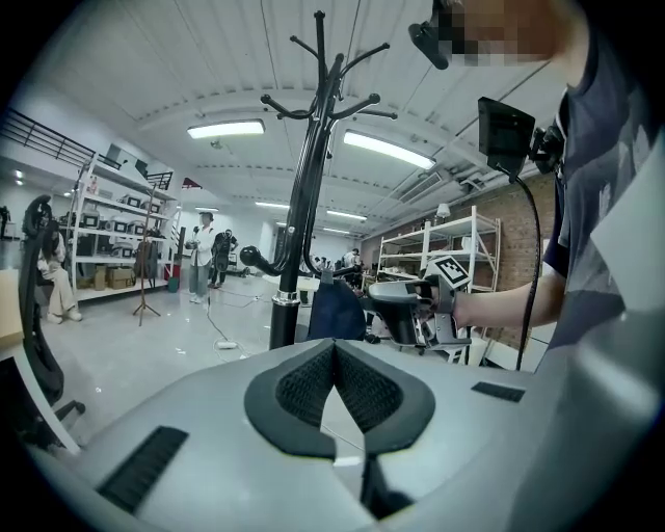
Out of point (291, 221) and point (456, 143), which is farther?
point (456, 143)

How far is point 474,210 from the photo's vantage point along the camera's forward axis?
4.871 ft

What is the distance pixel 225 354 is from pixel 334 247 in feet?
13.33

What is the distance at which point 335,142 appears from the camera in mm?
2066

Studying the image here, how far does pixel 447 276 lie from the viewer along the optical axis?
225 mm

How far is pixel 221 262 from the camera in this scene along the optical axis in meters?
3.27

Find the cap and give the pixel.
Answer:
(336, 313)

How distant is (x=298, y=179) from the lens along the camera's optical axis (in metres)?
0.26

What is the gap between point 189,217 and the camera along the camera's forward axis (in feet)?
13.37

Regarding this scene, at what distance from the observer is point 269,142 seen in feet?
6.96

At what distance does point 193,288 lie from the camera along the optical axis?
88.78 inches

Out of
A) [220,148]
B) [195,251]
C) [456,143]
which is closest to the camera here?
[456,143]

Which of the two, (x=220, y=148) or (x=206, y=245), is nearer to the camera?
(x=220, y=148)

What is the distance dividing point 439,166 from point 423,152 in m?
0.44

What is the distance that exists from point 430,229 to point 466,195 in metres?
0.91

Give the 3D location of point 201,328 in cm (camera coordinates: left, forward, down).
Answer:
(162.2, 152.2, 79.9)

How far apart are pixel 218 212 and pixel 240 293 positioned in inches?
121.66

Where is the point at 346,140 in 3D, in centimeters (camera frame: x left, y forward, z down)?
(-16.1, 155.9, -144.7)
